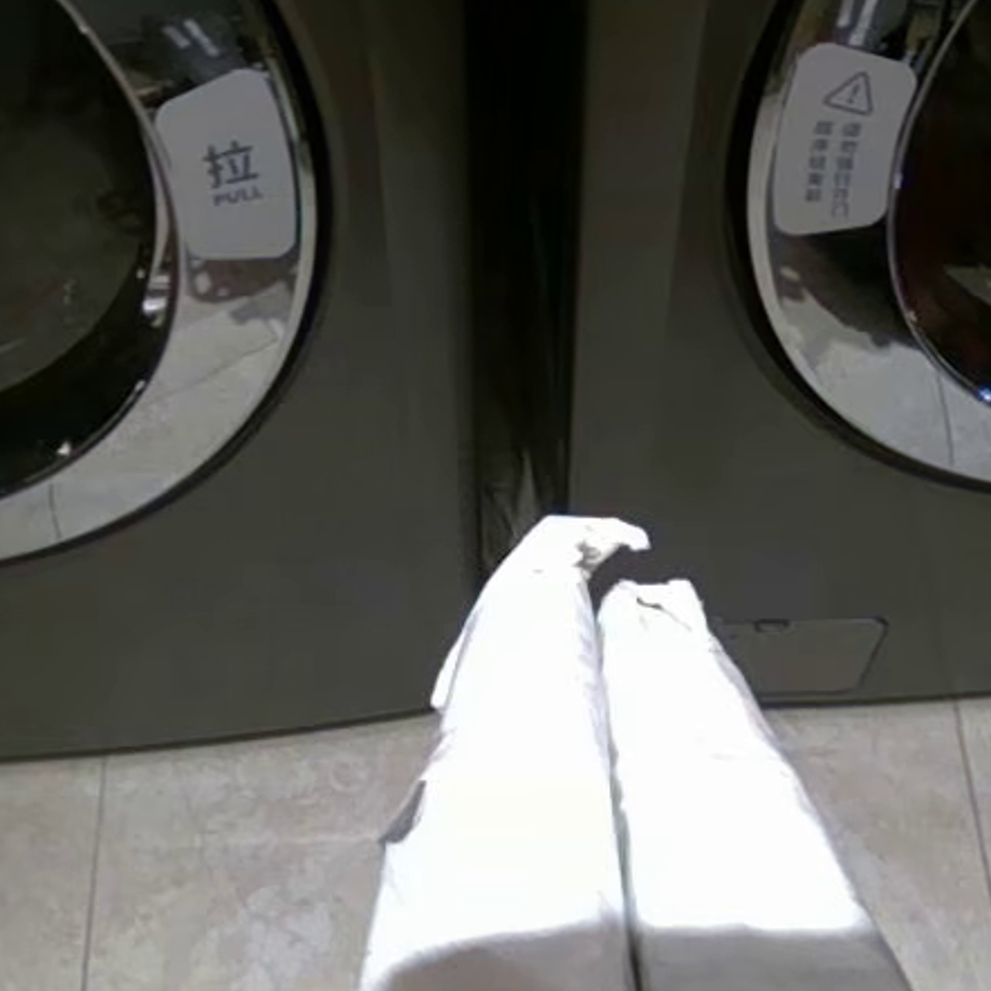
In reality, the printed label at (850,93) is 5.6 cm wide.
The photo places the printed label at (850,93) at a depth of 63.0 cm.
